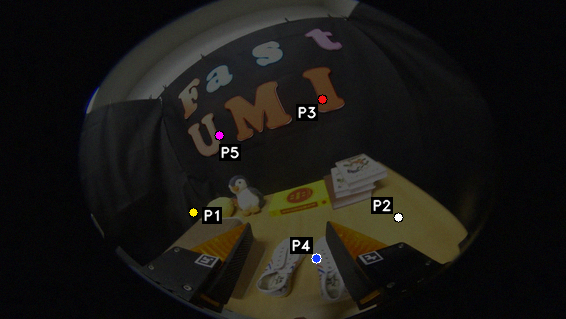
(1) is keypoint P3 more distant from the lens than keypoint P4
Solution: Yes.
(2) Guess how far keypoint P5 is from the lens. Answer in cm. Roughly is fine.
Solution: 87 cm.
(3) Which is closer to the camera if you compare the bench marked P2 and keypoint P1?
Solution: The bench marked P2.
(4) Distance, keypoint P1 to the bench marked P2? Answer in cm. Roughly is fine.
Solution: 134 cm.
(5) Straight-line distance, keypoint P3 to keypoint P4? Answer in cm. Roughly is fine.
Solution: 79 cm.
